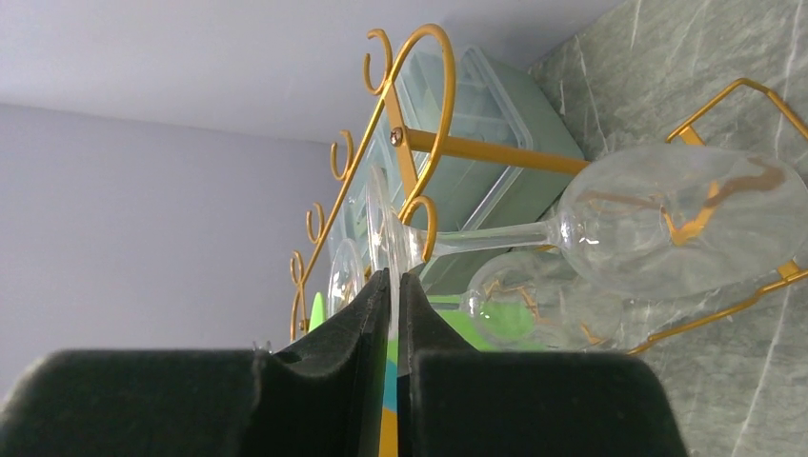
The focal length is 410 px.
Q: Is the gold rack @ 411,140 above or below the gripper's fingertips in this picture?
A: above
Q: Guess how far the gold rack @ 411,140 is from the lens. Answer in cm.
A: 19.7
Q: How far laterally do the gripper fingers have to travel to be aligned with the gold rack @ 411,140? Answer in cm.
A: right: 0.5
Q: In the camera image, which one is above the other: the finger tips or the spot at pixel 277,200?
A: the spot at pixel 277,200
